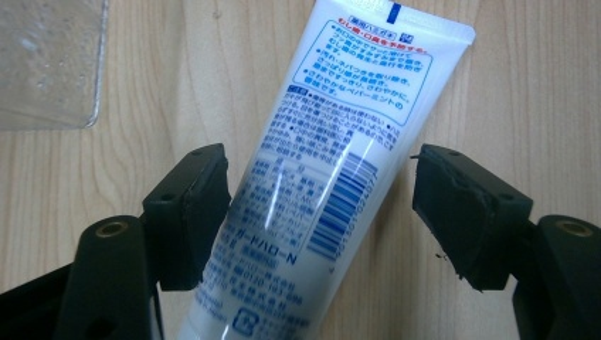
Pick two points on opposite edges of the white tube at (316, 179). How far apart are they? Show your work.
Actual span ≈ 4.5 cm
Edge pixels: (254, 153), (378, 206)
Span in the image = √((378 − 254)² + (206 − 153)²) = 135 px
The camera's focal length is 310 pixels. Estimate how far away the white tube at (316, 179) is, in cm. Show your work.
Depth = focal length × actual span / span in the image = 310 × 4.5 / 135 = 10.3 cm
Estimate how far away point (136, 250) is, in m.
0.06
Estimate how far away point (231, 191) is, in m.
0.13
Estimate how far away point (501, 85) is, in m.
0.12
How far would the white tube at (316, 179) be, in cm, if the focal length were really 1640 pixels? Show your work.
Depth = focal length × actual span / span in the image = 1640 × 4.5 / 135 = 54.7 cm
